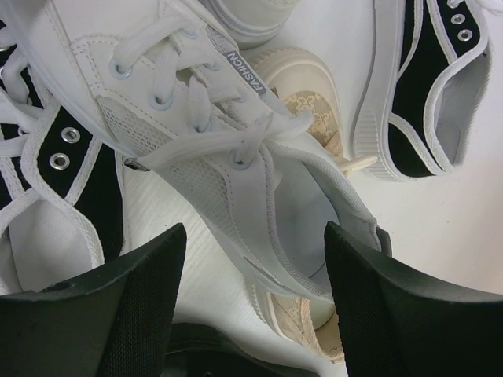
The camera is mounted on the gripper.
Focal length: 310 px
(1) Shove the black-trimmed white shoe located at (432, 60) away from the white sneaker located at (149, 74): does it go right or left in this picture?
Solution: right
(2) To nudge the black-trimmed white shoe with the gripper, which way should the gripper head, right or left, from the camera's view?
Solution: right
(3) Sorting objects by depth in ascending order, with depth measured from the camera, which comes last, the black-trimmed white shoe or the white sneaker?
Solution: the black-trimmed white shoe
